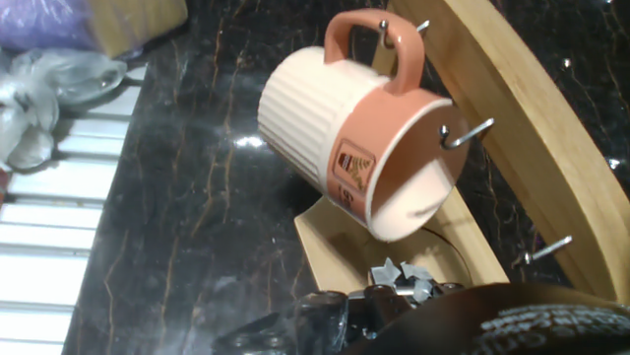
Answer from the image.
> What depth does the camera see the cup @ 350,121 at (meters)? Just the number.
0.229
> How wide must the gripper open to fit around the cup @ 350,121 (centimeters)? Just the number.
8.8
